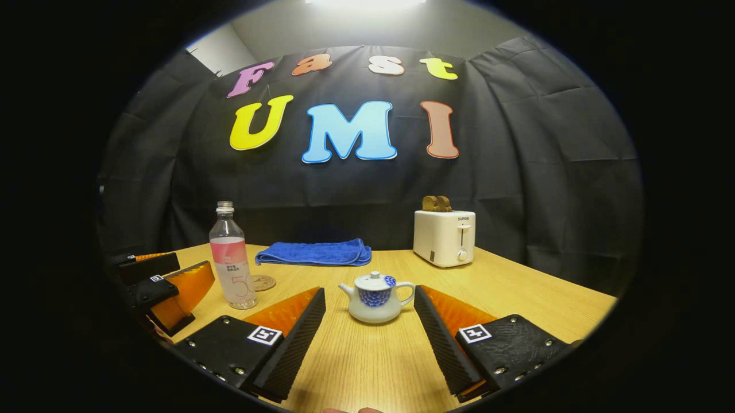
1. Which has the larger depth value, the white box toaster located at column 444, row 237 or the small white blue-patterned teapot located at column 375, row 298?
white box toaster
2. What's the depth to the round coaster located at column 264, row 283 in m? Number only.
0.329
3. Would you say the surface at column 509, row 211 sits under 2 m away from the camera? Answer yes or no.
Yes.
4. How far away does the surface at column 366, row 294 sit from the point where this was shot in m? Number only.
0.221
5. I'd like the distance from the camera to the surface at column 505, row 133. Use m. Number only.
0.647
